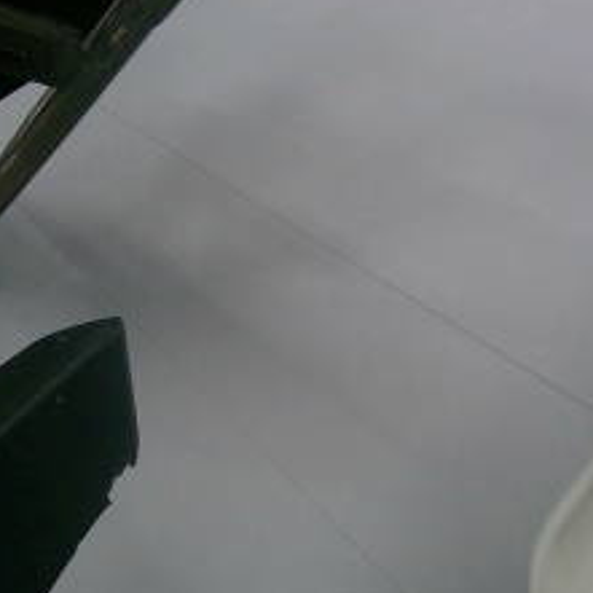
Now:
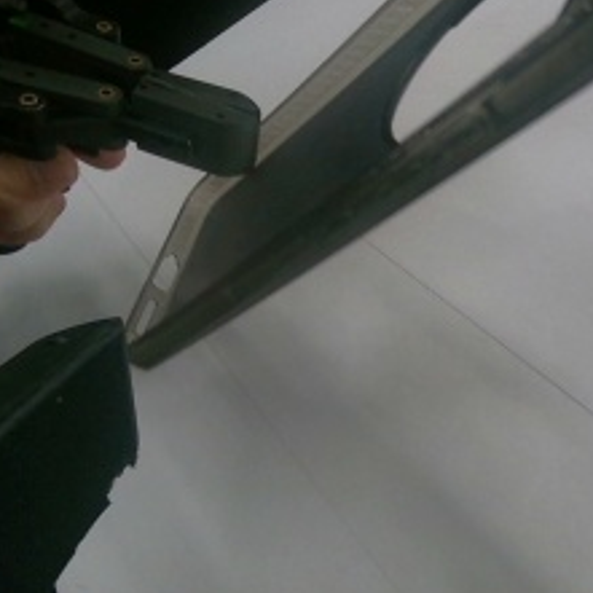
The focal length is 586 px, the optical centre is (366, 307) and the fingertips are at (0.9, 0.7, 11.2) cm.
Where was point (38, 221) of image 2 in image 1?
out of view
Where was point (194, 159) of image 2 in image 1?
[29, 68]
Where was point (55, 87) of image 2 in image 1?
out of view
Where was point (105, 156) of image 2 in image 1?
out of view
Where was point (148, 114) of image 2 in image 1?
out of view
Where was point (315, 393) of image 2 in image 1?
[177, 298]
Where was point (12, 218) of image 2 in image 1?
out of view
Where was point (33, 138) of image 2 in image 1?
out of view
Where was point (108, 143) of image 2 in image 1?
out of view
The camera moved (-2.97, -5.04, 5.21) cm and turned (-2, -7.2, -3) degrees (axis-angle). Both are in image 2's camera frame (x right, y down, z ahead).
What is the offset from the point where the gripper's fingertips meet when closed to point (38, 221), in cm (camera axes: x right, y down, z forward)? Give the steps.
Match in image 1: out of view, so can't triangulate
Depth by eye ≈ 24.0 cm
Right of the camera = (x − centre x) × depth ÷ focal length = (38 − 366) × 24.0 ÷ 586 = -13.4 cm
Down from the camera = (y − centre y) × depth ÷ focal length = (221 − 307) × 24.0 ÷ 586 = -3.5 cm
From the fingertips = (right, down, depth) − fingertips = (-13.4, -3.5, 24.0) − (0.9, 0.7, 11.2) = (-14.3, -4.2, 12.8) cm
Would closing now pinch that exact spot? no
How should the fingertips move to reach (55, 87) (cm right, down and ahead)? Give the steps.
Match in image 1: out of view, so can't triangulate
Depth by eye ≈ 17.6 cm
Right of the camera ≈ -9.5 cm
Down from the camera ≈ -6.7 cm
From the fingertips = (right, down, depth) − fingertips = (-9.5, -6.7, 17.6) − (0.9, 0.7, 11.2) = (-10.4, -7.4, 6.4) cm
Would closing now pinch that exact spot? no
